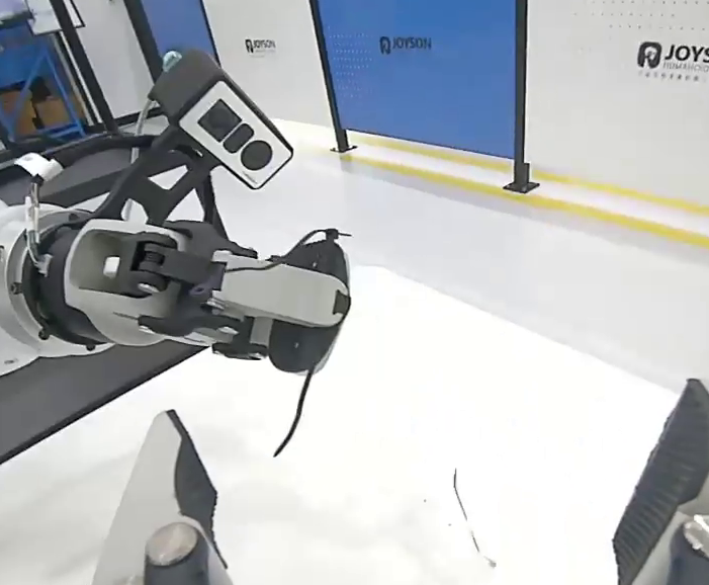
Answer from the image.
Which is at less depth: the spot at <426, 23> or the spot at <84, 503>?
The spot at <84, 503>.
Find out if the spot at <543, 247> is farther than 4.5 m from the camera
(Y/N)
N.
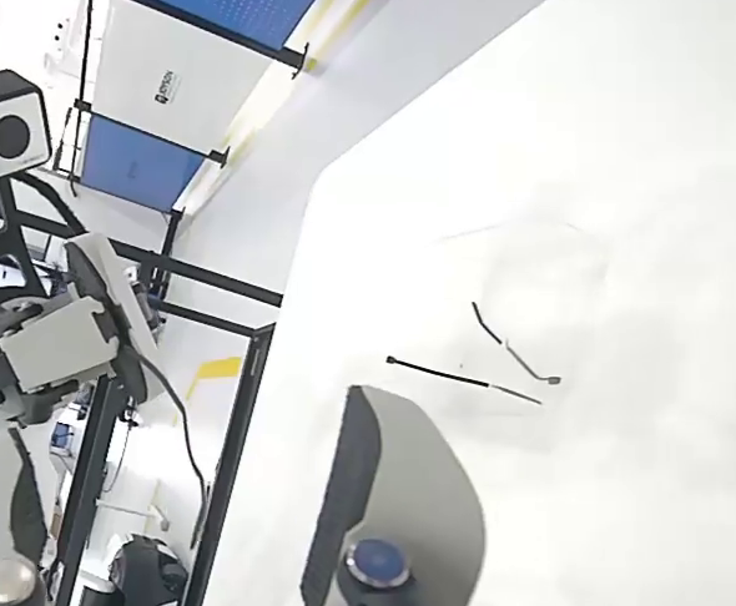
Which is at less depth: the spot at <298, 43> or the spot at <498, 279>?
The spot at <498, 279>.
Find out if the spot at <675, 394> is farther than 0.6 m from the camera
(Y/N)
N.
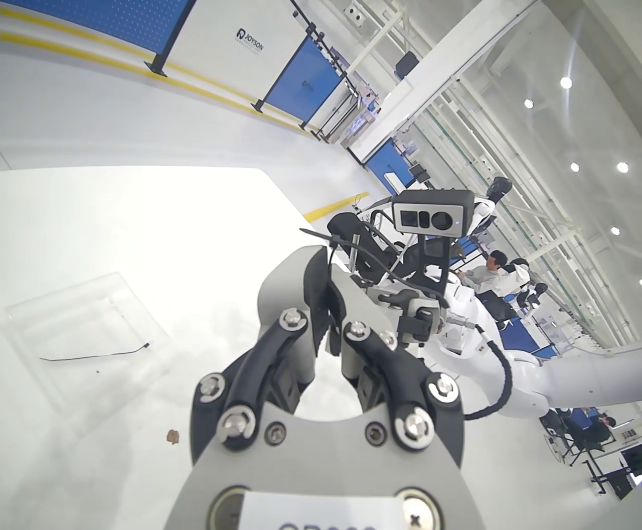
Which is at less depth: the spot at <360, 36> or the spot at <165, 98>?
The spot at <165, 98>.
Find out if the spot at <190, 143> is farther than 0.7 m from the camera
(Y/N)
Y.
